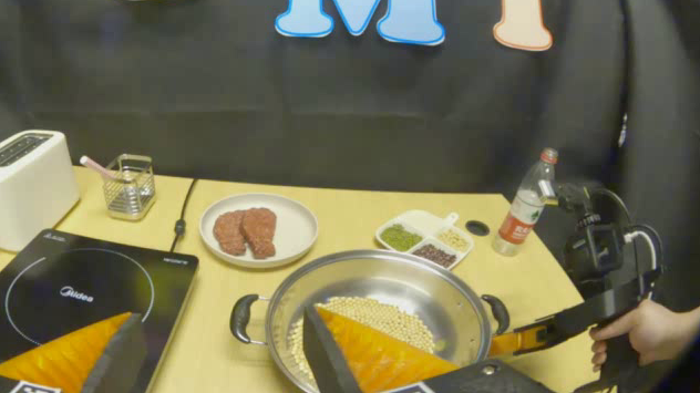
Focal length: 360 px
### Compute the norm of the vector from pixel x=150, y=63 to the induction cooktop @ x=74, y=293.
~57.4 centimeters

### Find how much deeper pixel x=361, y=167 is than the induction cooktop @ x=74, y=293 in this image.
51.0 centimeters farther.

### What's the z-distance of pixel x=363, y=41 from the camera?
Pixel x=363, y=41 sits about 70.2 centimeters away.

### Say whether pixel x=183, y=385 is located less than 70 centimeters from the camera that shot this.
yes

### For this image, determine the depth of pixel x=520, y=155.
Around 93.6 centimeters.

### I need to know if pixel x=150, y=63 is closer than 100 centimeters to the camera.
yes

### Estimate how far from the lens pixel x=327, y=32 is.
67.6 centimeters from the camera.

